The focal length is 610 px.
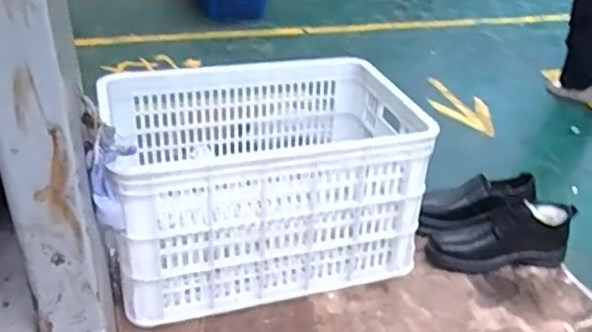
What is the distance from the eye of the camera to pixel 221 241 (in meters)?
0.94

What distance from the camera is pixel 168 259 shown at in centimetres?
91.2

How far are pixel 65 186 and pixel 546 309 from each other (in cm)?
81.6

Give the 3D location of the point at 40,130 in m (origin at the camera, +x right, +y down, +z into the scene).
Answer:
(-0.236, -0.033, 0.573)

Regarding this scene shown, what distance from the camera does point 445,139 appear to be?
2854 millimetres

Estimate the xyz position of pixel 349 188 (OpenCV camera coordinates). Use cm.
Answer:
(8.6, 3.6, 96.8)

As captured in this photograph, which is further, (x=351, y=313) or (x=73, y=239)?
(x=351, y=313)

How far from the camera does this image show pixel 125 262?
91.0 cm

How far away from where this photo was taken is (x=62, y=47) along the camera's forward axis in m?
0.77

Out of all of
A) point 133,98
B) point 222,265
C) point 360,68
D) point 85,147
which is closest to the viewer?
point 85,147

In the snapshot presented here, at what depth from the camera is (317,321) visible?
992 mm

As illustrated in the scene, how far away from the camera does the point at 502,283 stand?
108.6 cm

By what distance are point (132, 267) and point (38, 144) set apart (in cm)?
37.2

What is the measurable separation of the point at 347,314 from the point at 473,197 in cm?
35.3

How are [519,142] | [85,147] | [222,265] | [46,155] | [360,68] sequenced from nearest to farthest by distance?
[46,155] < [85,147] < [222,265] < [360,68] < [519,142]

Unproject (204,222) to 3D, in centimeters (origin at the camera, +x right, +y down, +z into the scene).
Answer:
(-13.7, 8.4, 91.6)

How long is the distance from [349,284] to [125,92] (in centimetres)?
51.7

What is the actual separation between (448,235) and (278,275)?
33.2cm

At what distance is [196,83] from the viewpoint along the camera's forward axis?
113.4 cm

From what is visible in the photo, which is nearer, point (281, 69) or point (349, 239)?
point (349, 239)

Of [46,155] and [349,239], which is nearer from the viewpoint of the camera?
[46,155]

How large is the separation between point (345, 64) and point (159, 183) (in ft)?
1.63

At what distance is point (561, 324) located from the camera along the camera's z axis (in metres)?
1.00
